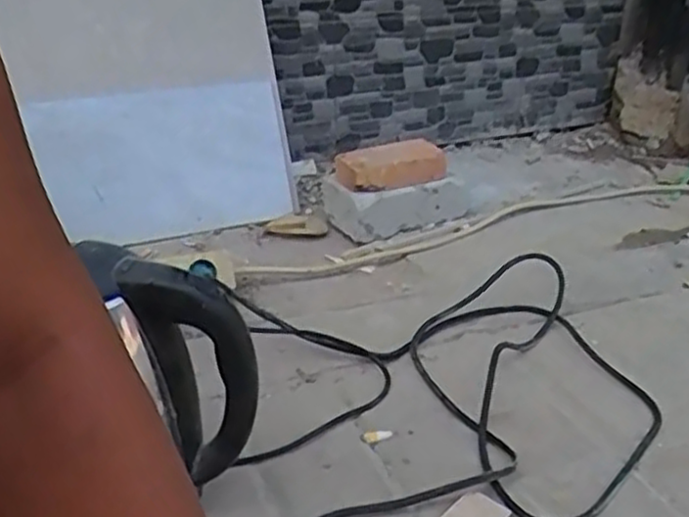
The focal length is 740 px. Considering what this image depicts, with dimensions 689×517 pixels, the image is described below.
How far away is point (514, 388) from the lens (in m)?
0.811

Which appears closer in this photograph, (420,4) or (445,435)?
(445,435)

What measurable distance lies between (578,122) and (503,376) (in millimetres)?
1135

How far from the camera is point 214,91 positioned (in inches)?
49.32

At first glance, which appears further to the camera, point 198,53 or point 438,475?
point 198,53

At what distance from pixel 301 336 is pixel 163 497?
59.2cm

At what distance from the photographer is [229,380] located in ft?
1.859

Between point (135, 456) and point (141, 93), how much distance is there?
1.049m

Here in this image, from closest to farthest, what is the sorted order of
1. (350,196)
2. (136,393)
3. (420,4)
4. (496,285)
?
(136,393) → (496,285) → (350,196) → (420,4)

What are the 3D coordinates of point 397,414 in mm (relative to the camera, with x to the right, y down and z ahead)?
(55, 162, 765)

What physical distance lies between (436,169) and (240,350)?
2.236 ft

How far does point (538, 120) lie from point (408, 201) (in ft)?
2.091

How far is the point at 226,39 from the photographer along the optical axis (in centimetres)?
125.6

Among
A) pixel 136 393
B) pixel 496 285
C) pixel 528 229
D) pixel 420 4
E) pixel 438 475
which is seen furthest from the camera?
pixel 420 4

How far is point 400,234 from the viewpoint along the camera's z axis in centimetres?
115.7

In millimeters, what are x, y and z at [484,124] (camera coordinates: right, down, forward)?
(306, -291, 1610)

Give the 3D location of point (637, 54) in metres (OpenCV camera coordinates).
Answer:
(0.706, -0.491, 1.778)

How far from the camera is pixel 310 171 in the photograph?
1443 millimetres

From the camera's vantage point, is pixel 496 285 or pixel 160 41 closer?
pixel 496 285

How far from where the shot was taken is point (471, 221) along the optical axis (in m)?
1.232

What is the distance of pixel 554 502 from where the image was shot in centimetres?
66.2

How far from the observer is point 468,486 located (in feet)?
2.146

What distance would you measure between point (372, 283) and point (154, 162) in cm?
43.7
